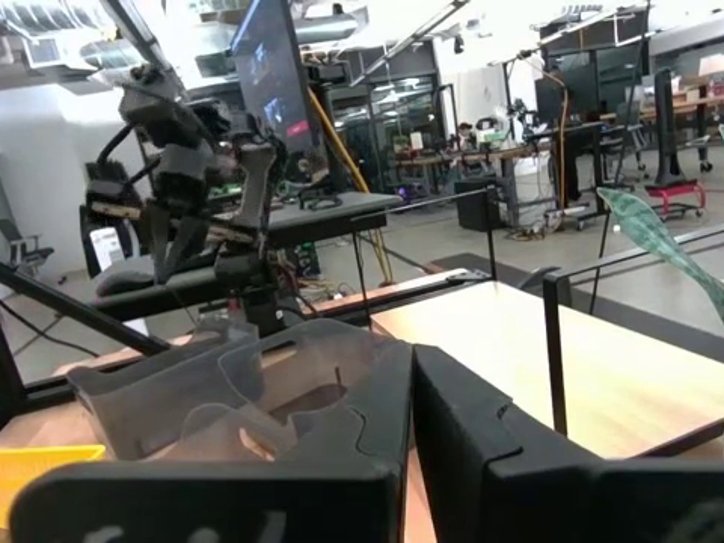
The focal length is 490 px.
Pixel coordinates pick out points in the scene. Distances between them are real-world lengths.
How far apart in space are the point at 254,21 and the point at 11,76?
3956 millimetres

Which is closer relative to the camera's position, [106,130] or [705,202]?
[705,202]

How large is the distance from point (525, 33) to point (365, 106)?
163.9 cm

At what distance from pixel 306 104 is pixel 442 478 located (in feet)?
3.340

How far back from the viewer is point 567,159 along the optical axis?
3542 mm

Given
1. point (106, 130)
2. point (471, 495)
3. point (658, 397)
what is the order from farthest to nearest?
1. point (106, 130)
2. point (658, 397)
3. point (471, 495)

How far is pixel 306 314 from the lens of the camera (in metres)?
0.798

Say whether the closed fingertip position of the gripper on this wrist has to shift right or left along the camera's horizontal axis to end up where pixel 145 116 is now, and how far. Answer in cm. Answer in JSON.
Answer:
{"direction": "left", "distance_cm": 24.2}

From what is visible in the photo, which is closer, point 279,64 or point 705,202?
point 279,64

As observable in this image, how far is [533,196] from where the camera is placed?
11.757 feet

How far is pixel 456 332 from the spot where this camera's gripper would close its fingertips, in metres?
0.506

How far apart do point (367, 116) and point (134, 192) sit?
165.40 inches

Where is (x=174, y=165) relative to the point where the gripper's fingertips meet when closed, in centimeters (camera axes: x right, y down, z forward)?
(-21.4, -13.3, 42.1)

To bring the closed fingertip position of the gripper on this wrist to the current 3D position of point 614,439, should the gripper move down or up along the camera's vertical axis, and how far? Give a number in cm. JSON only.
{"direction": "down", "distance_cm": 9.8}

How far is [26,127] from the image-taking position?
165.35 inches

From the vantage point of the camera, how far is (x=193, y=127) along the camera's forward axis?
1.826 feet

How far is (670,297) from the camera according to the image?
7.880 feet

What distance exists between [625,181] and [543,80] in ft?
3.187

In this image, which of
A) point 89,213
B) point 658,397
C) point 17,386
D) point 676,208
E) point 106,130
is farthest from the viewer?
point 106,130

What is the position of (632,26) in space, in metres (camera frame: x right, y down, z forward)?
(2.454, -2.221, 4.368)

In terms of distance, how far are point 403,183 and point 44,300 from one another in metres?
4.140

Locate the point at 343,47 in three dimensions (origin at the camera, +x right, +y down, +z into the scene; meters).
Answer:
(-0.170, -2.039, 4.458)

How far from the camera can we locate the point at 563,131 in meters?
3.464

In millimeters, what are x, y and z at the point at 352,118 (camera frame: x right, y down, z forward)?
(-88, -1401, 4493)

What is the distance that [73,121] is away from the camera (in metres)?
4.297

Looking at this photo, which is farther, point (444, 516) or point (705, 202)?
point (705, 202)

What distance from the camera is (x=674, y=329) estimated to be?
207.2 centimetres
